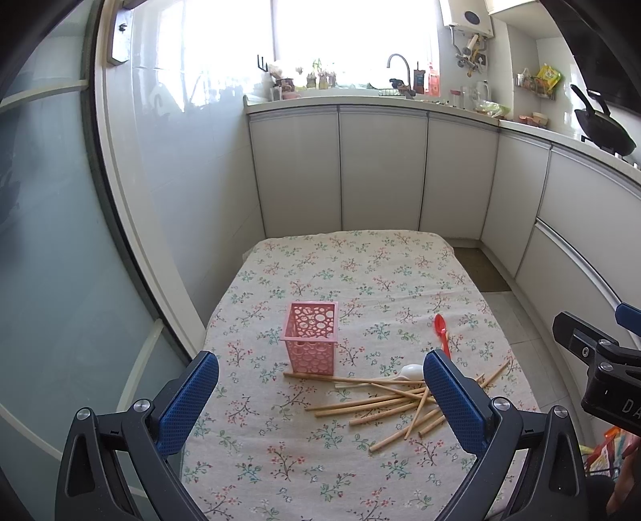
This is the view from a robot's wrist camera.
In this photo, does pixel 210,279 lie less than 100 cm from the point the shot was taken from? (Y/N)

Y

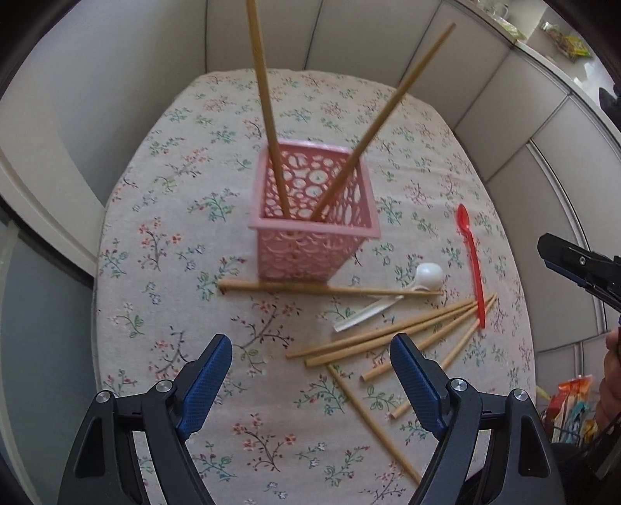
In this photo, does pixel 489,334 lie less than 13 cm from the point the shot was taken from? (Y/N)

N

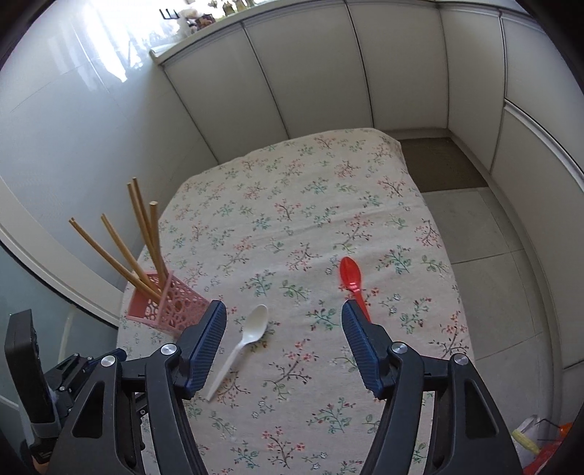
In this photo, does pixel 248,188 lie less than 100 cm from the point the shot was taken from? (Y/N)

Y

